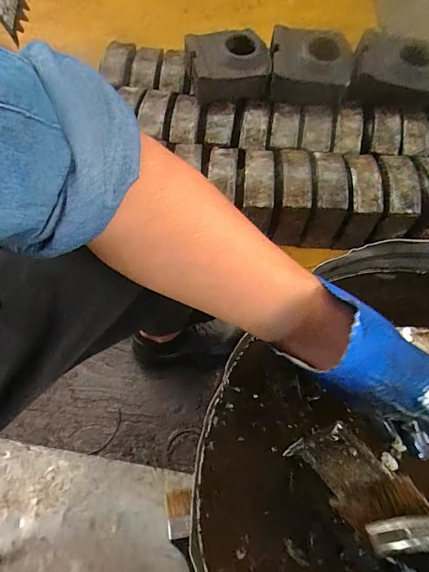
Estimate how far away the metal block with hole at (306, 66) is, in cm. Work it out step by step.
Edge pixels: (272, 65), (353, 65)
Physical span ≈ 19.0 cm
Apparent span = 353 − 272 = 81 px
Focal length ≈ 390 px
Distance = focal length × physical span ÷ apparent span = 390 × 19.0 ÷ 81 = 91.5 cm
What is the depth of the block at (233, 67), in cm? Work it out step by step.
Edge pixels: (186, 67), (271, 67)
Physical span ≈ 19.6 cm
Apparent span = 271 − 186 = 85 px
Distance = focal length × physical span ÷ apparent span = 390 × 19.6 ÷ 85 = 89.9 cm
